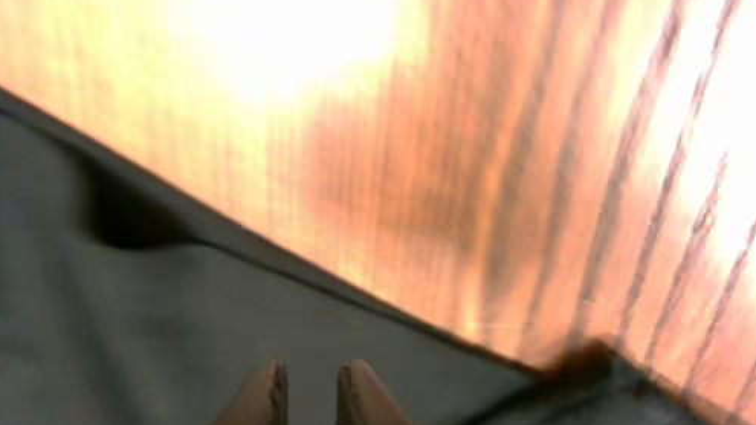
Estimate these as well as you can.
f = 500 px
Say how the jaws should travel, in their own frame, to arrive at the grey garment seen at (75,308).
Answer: Left by 9.0 centimeters, down by 4.3 centimeters, forward by 8.2 centimeters.
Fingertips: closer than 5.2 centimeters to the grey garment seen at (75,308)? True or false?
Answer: False.
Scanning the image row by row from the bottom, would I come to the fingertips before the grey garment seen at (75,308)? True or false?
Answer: True.
